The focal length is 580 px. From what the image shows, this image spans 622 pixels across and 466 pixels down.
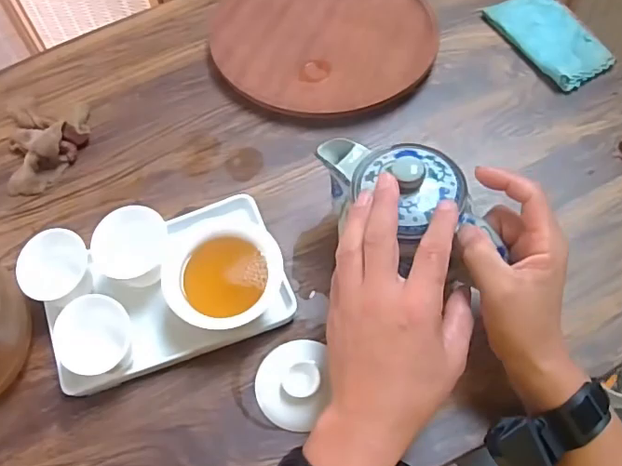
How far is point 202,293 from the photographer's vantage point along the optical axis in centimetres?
43.0

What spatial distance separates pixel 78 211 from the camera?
0.521 metres

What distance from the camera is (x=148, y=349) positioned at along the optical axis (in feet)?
1.470

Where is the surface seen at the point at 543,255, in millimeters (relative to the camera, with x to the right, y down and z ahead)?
(156, 15, 361)

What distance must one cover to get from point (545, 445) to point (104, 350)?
0.331m

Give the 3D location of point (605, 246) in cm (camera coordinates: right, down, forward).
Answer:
(27.8, 1.2, 48.8)

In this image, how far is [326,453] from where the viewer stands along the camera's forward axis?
0.329 m

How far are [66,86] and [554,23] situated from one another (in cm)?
57.4

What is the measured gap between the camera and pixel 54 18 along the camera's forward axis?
3.999ft

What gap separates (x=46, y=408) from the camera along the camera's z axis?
0.433 metres

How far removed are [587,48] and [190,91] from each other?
454 millimetres

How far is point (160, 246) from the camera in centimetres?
44.0

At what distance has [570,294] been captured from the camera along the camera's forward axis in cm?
46.6

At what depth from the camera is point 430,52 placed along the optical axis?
0.581 metres

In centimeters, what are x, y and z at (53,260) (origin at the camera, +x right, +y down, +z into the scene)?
(-20.9, 2.2, 43.4)
